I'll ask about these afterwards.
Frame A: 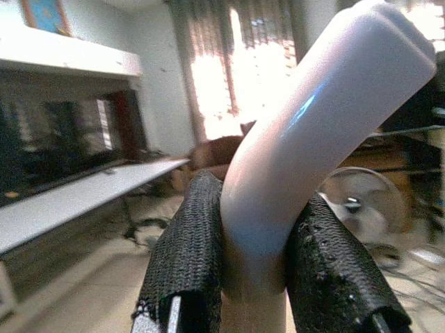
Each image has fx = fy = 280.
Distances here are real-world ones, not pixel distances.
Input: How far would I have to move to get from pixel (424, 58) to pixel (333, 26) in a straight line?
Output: The 3D distance between pixel (424, 58) and pixel (333, 26) comes to 0.9 inches.
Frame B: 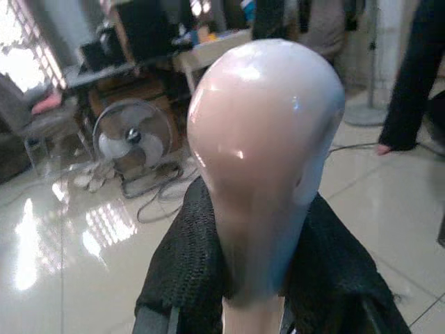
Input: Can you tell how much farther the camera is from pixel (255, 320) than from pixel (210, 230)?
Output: Measured from the camera, pixel (255, 320) sits behind pixel (210, 230) by 0.8 inches.
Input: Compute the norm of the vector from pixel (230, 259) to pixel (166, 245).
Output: Straight-line distance, pixel (230, 259) to pixel (166, 245): 0.6 inches.
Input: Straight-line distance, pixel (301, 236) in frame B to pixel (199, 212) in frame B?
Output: The distance separating pixel (301, 236) in frame B and pixel (199, 212) in frame B is roughly 1.0 inches.
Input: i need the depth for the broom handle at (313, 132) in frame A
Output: The camera depth at the broom handle at (313, 132) in frame A is 2.5 inches.
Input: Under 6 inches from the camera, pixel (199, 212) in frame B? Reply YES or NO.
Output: YES
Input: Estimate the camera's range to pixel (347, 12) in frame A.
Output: The camera is separated from pixel (347, 12) in frame A by 2.7 inches.
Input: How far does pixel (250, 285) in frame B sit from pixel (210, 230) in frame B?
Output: Between pixel (210, 230) in frame B and pixel (250, 285) in frame B, the distance is 0.7 inches.
